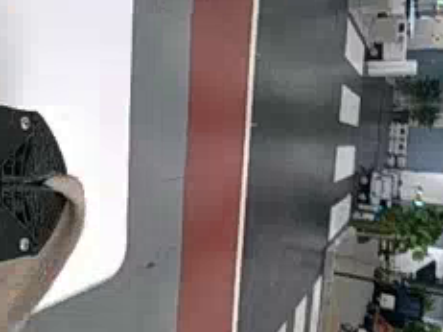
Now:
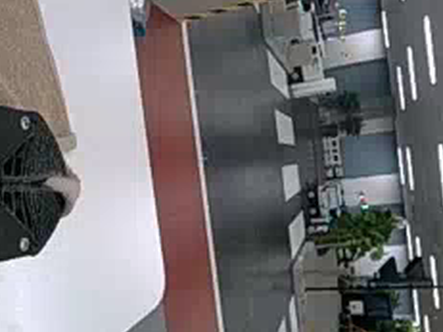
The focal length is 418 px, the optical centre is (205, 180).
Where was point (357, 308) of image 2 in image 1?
[388, 302]
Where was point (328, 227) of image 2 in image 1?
[375, 216]
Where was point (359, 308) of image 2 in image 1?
[390, 302]
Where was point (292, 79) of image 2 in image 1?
[370, 56]
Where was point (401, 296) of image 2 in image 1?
[437, 302]
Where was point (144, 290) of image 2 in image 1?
[93, 260]
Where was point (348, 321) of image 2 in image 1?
[375, 312]
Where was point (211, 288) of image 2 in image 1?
[234, 254]
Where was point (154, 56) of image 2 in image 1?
[218, 11]
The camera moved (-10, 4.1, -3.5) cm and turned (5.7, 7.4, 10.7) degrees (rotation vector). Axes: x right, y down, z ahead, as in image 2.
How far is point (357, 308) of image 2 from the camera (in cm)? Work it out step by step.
Match in image 1: (388, 302)
Lens distortion: small
Corrected for the turn = (388, 302) rotated by (-5.7, -7.4, -10.7) degrees = (354, 310)
Disparity in x = 354 - 357 = -3 px, too small to triangulate
Depth by eye ≈ 1296.5 cm
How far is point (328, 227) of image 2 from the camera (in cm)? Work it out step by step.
Match in image 1: (375, 216)
Lens distortion: small
Corrected for the turn = (375, 216) rotated by (-5.7, -7.4, -10.7) degrees = (324, 229)
Disparity in x = 324 - 328 = -4 px, too small to triangulate
Depth by eye ≈ 903.3 cm
